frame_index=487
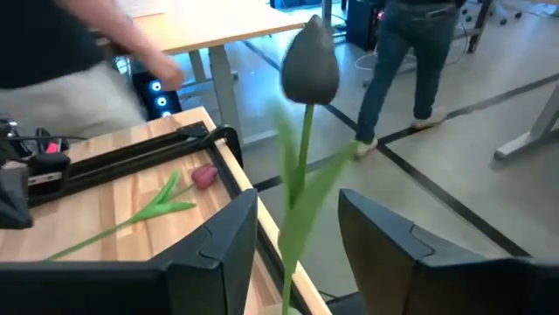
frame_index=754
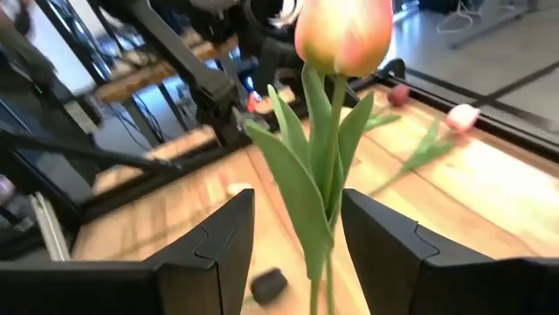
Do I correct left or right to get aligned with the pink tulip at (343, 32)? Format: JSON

{"value": "right"}

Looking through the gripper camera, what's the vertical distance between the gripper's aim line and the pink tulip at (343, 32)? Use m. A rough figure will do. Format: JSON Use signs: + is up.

{"up_m": 0.06}

